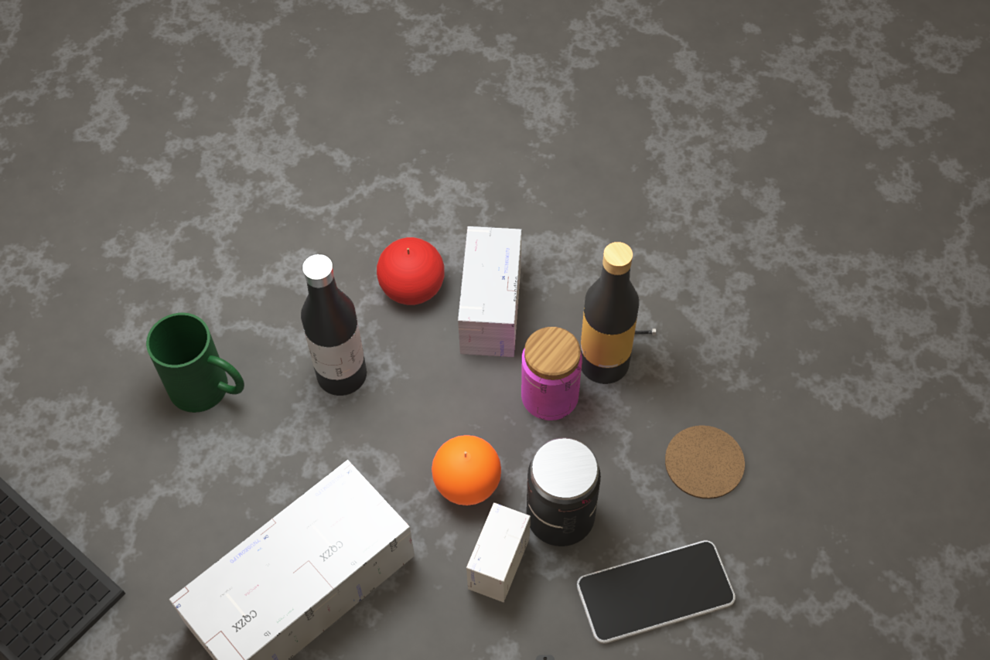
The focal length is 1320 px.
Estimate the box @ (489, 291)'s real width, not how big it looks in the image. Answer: 0.2 ft
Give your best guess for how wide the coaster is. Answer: 0.3 ft
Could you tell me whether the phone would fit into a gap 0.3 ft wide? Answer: Yes
